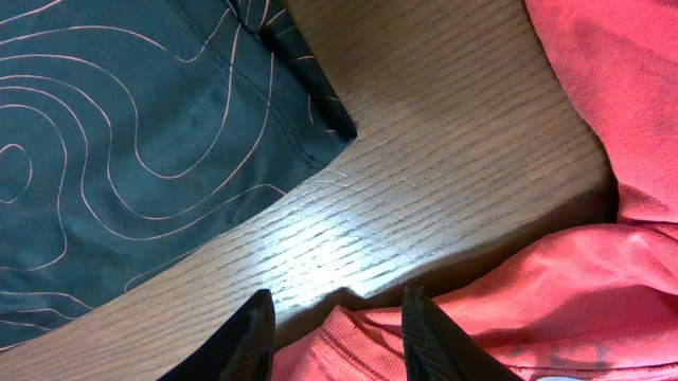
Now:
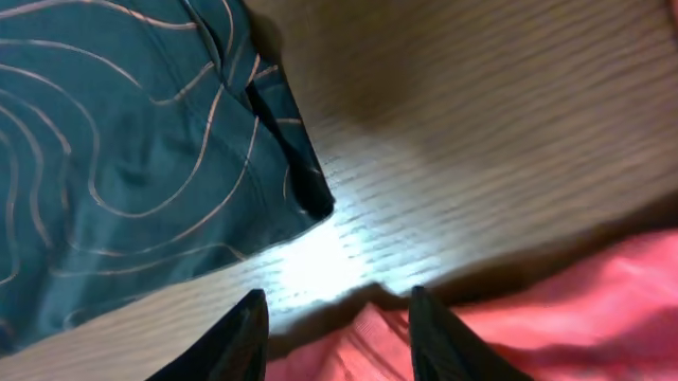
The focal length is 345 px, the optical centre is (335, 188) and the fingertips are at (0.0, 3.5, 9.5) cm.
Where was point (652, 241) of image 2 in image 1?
[559, 239]
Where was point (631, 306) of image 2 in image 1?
[550, 293]
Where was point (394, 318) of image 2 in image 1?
[361, 317]
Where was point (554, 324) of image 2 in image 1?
[488, 313]
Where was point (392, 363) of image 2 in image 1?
[360, 357]
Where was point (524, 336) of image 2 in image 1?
[468, 324]
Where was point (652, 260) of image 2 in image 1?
[561, 255]
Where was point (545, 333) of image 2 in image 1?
[482, 321]
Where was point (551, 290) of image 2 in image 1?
[482, 285]
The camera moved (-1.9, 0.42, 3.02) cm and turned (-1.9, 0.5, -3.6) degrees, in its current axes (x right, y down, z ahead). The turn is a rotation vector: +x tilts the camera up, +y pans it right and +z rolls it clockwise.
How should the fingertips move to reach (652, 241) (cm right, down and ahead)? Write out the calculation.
In image 1: (559, 239)
Lens distortion: small
With the camera's turn undone = (559, 239) rotated by (1.9, -0.5, 3.6) degrees = (550, 241)
Shift in x = 550 - 652 = -102 px
Pixels from centre = 550 - 335 = 215 px
Depth = (focal length * move right - pixels from centre * move ahead) / shift = (345 * (-1.9) - 215 * 3.02) / (-102) = (-655.5 - 649.3) / (-102) = -1304.8 / (-102) = 12.8 cm
Right of the camera = (x - centre x) * depth / focal length = (652 - 335) * 12.8 / 345 = 11.8 cm
Down from the camera = (y - centre y) * depth / focal length = (241 - 188) * 12.8 / 345 = 2.0 cm
From the fingertips = (right, down, depth) - fingertips = (11.8, 2.0, 12.8) - (0.0, 3.5, 9.5) = (11.8, -1.5, 3.3) cm
Between the fingers? no
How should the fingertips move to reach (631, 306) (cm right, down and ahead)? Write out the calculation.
In image 1: (550, 293)
Lens distortion: small
With the camera's turn undone = (550, 293) rotated by (1.9, -0.5, 3.6) degrees = (537, 293)
Shift in x = 537 - 631 = -94 px
Pixels from centre = 537 - 335 = 202 px
Depth = (focal length * move right - pixels from centre * move ahead) / shift = (345 * (-1.9) - 202 * 3.02) / (-94) = (-655.5 - 610.04) / (-94) = -1265.54 / (-94) = 13.5 cm
Right of the camera = (x - centre x) * depth / focal length = (631 - 335) * 13.5 / 345 = 11.6 cm
Down from the camera = (y - centre y) * depth / focal length = (306 - 188) * 13.5 / 345 = 4.6 cm
From the fingertips = (right, down, depth) - fingertips = (11.6, 4.6, 13.5) - (0.0, 3.5, 9.5) = (11.6, 1.1, 4.0) cm
Between the fingers? no
